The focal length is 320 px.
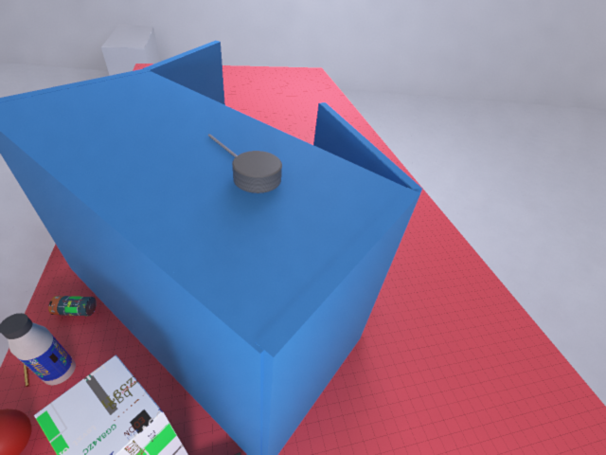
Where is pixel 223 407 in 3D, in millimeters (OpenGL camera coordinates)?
(-93, -211, -377)

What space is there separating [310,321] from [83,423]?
0.211 m

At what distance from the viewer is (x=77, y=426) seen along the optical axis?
0.265 meters

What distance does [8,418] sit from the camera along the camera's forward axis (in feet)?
1.319

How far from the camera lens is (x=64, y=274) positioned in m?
0.632

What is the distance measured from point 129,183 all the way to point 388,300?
0.520 metres

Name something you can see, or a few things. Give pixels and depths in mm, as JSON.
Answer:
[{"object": "battery", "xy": [72, 305], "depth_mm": 551}, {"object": "bottle", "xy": [37, 349], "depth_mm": 427}, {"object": "cylinder", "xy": [257, 172], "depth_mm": 329}]

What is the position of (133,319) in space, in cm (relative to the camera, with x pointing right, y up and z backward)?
(-25.2, -13.7, -47.5)

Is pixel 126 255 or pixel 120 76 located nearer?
pixel 126 255

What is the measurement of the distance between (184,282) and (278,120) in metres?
1.084

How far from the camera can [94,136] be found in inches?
15.52

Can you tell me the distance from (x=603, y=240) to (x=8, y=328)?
265.8 cm

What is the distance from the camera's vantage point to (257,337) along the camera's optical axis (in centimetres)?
21.9

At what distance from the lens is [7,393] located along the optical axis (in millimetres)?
471

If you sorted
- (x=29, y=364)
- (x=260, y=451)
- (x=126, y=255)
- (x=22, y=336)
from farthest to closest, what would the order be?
(x=29, y=364), (x=22, y=336), (x=260, y=451), (x=126, y=255)

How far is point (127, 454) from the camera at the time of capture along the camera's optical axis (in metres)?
0.266

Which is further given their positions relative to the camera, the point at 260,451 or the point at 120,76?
the point at 120,76

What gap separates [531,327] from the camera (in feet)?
2.097
